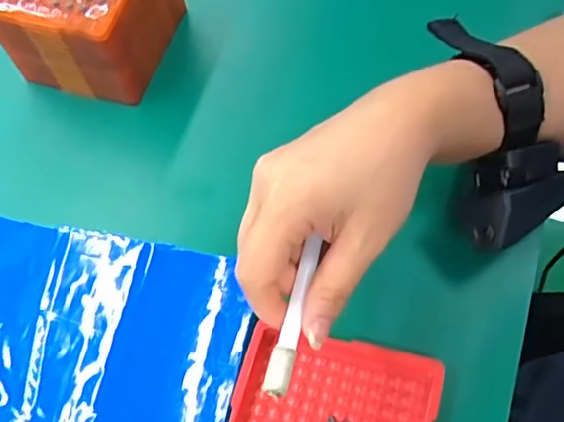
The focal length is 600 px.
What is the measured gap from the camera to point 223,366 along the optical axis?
31.3 cm

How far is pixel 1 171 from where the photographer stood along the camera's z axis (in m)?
0.384

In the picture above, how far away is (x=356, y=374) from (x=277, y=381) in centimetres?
6.5

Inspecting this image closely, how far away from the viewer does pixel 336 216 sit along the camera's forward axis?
0.255 metres

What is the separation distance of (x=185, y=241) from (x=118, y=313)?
0.054 meters

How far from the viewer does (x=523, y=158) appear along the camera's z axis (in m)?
0.288

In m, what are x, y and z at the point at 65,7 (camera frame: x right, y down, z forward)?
(-0.119, -0.112, 0.354)

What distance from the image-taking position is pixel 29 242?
363mm

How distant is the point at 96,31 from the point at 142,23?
41 millimetres

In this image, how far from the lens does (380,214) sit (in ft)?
0.850

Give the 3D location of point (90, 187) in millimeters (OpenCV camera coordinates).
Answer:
(-113, -13, 370)

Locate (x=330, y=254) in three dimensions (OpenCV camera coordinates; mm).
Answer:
(22, 20, 263)

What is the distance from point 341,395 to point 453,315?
7.5 centimetres

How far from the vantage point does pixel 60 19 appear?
0.349 metres

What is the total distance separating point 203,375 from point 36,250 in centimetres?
12.7

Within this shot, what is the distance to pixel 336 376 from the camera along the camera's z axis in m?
0.308

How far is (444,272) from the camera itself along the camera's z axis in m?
0.330

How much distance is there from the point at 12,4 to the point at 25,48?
31mm
